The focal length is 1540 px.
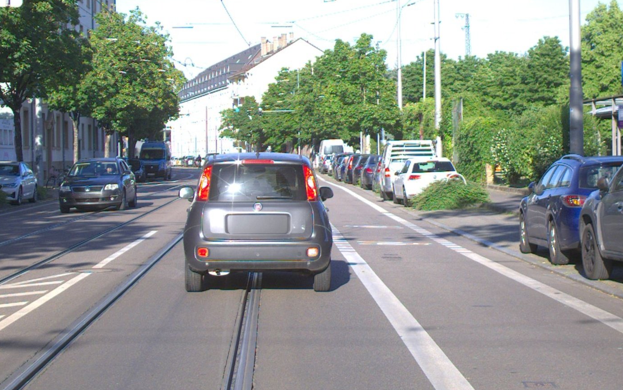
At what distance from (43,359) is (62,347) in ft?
2.62

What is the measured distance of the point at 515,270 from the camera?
2063 cm

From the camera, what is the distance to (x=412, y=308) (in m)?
15.2

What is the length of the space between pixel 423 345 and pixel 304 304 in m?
3.33

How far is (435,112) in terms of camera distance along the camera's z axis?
78.0 m

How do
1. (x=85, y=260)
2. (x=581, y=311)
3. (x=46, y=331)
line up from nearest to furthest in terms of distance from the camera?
(x=46, y=331) < (x=581, y=311) < (x=85, y=260)

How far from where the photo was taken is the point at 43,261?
71.8 ft

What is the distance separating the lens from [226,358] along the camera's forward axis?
11.6m

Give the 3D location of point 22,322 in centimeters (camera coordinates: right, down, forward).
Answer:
(-260, 114, 1384)

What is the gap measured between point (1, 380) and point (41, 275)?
8.98 metres

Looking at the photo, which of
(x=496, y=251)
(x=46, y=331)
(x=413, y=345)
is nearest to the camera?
(x=413, y=345)

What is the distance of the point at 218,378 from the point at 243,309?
14.8 ft

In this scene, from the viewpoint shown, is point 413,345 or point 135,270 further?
point 135,270

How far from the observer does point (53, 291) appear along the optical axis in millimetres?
16950

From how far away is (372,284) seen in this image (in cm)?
1804

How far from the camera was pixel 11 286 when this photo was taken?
17.8m

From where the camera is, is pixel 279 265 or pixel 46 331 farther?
pixel 279 265

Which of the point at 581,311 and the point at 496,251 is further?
the point at 496,251

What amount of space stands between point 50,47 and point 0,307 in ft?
117

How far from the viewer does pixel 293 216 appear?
625 inches

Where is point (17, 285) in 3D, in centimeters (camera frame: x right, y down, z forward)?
(-342, 104, 1787)

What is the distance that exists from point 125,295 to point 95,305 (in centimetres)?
125

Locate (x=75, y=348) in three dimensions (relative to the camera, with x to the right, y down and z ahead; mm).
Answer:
(-1904, 1224, 12391)
